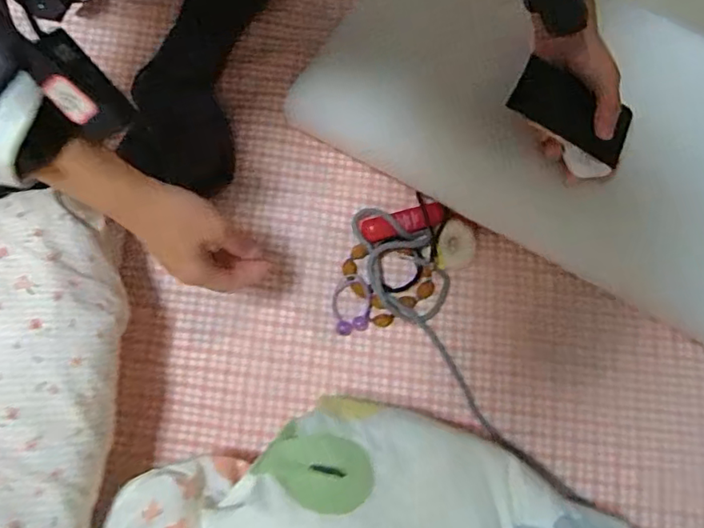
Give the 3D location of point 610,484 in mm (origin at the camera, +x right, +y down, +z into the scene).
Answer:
(249, 208, 547)

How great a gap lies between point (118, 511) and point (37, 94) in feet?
1.118

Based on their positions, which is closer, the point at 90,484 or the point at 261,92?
the point at 90,484

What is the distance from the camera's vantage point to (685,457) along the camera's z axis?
548 millimetres

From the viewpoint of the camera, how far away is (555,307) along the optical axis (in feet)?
1.854

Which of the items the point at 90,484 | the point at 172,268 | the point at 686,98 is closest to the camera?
the point at 172,268

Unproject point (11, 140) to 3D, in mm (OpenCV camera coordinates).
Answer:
(-197, -73, 315)

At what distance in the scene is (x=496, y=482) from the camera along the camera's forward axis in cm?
47.5

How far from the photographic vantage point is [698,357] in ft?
1.822

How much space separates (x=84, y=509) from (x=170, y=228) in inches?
9.21

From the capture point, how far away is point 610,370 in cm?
56.0

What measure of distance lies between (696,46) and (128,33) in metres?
0.622

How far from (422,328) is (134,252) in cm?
30.9

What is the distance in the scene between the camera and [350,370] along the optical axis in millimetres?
570

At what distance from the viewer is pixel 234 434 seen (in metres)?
0.561

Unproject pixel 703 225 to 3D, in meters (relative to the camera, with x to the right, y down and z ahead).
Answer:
(0.348, -0.040, 0.531)

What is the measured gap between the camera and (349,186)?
58.5 centimetres

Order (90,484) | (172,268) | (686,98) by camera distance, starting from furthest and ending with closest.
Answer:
1. (686,98)
2. (90,484)
3. (172,268)

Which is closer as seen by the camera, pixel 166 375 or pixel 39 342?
pixel 39 342

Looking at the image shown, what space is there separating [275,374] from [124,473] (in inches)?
6.51

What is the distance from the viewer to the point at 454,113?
0.610 metres

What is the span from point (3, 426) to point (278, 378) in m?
0.232
